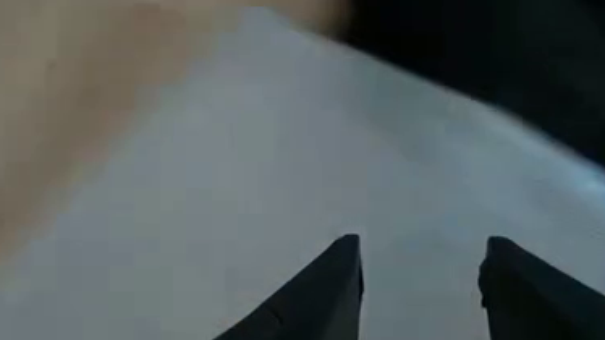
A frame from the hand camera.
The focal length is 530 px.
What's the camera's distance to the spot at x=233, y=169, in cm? About 24 centimetres.
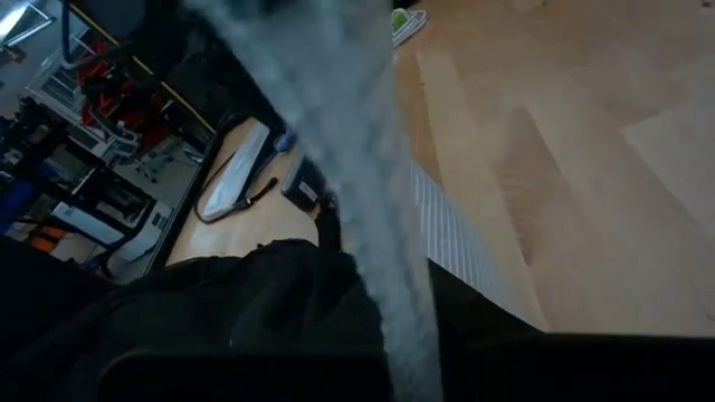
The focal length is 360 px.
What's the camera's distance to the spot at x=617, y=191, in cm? About 22 centimetres.
